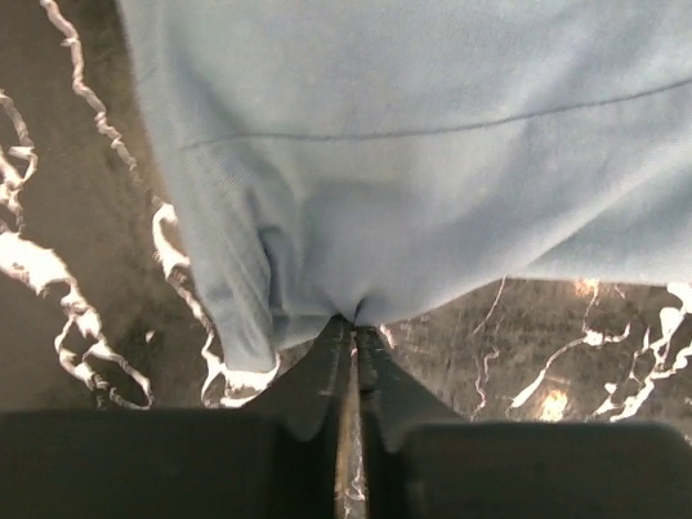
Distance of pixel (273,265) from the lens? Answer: 14.5 centimeters
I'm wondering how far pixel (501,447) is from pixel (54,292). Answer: 16.4 centimeters
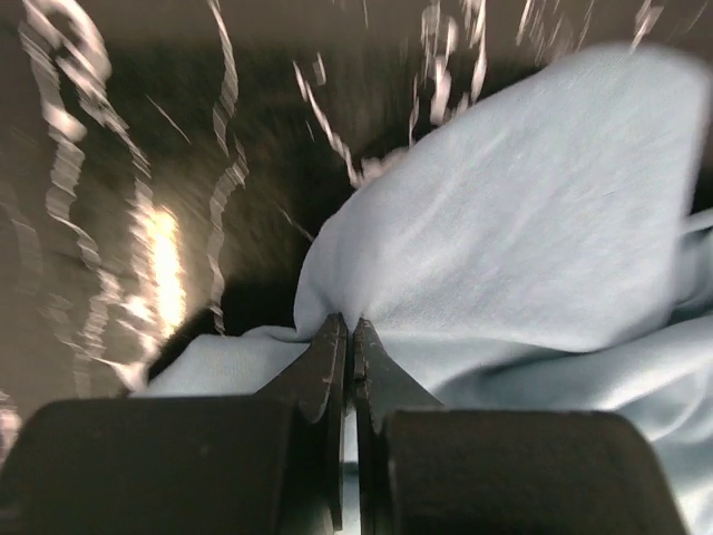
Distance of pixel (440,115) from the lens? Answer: 16.2 centimeters
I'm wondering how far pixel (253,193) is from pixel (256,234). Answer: 1.6 centimeters
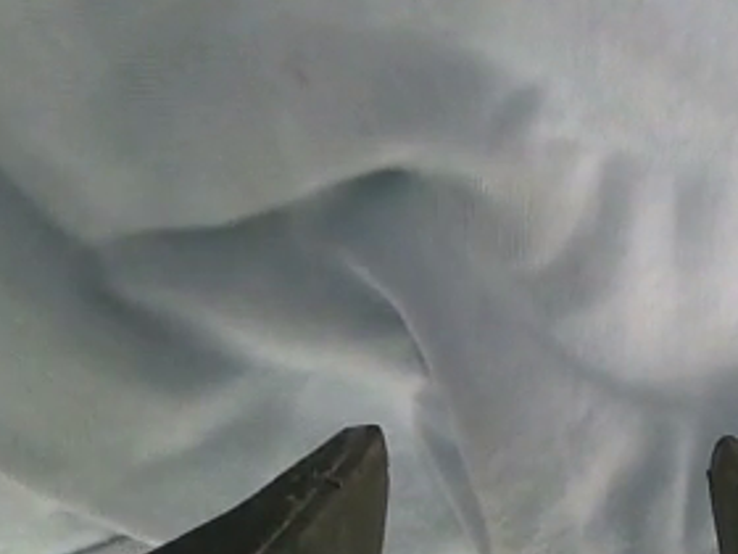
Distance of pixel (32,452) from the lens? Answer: 17.2 centimeters
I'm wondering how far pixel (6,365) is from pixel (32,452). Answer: 1.5 centimeters
